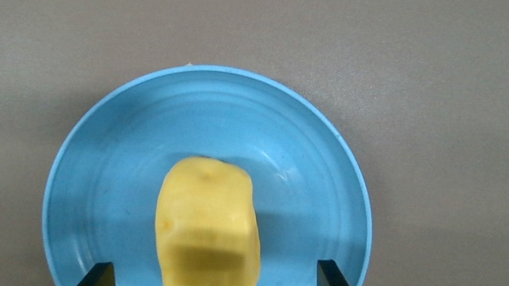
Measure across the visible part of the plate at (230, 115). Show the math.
Real span ≈ 19.4 cm
Edge pixels: (43, 211), (370, 211)
Span in the image = 370 − 43 = 327 px
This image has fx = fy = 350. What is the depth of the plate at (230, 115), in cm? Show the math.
Distance = focal length × real span ÷ span in the image = 350 × 19.4 ÷ 327 = 20.8 cm
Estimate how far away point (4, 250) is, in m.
0.236
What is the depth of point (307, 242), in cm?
21.6
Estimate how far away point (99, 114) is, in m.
0.203
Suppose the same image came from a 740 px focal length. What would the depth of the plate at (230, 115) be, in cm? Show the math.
Distance = focal length × real span ÷ span in the image = 740 × 19.4 ÷ 327 = 43.9 cm
